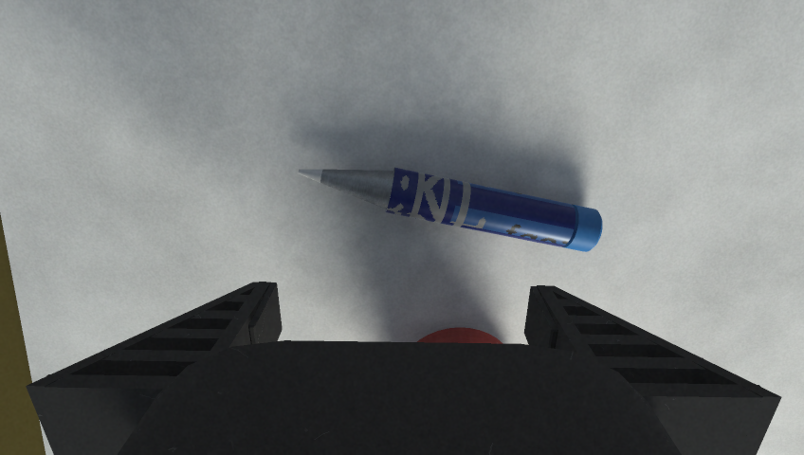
Relative to the end effector, the marker @ (468, 206) falls on the right.
In this image, the point at (373, 298) sits on the gripper's left.
Horizontally, the point at (248, 276) is offset from the gripper to the left.
The point at (371, 274) is positioned to the gripper's left.
To aim directly at the marker @ (468, 206), the end effector must shift, in its own camera frame, up.
